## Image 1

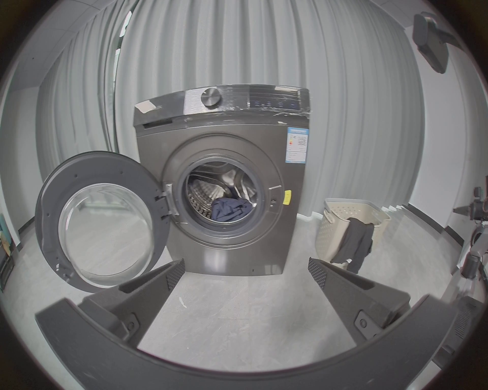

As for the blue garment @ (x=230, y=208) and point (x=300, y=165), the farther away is the blue garment @ (x=230, y=208).
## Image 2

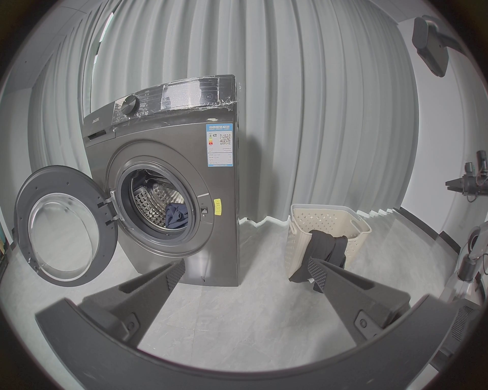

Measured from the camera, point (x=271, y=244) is 88.4cm away.
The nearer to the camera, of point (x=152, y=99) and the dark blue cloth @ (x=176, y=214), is point (x=152, y=99).
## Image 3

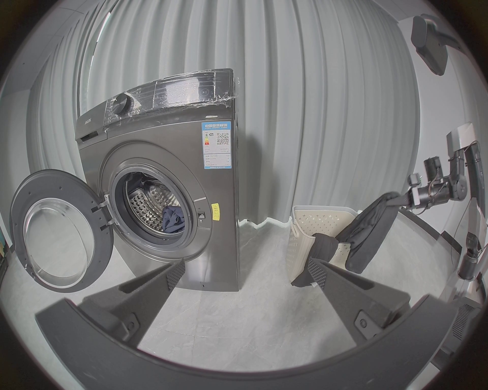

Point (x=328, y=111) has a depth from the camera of 76.6cm.
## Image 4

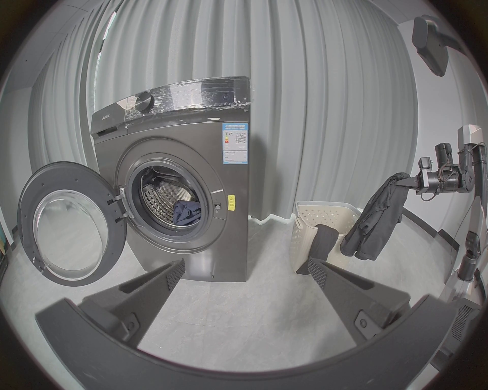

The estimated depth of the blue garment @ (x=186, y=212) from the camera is 59.8cm.
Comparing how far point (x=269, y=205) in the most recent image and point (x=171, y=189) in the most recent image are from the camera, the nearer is point (x=171, y=189) in the most recent image.
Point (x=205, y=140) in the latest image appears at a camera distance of 33.3cm.
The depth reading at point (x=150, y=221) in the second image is 51.1cm.
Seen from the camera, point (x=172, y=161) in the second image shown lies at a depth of 34.2cm.
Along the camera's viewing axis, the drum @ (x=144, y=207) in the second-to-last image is 59.7cm out.
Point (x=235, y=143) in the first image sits 38.8cm from the camera.
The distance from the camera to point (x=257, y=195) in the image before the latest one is 95.2cm.
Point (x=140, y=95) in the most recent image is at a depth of 25.8cm.
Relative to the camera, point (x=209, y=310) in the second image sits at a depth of 46.7cm.
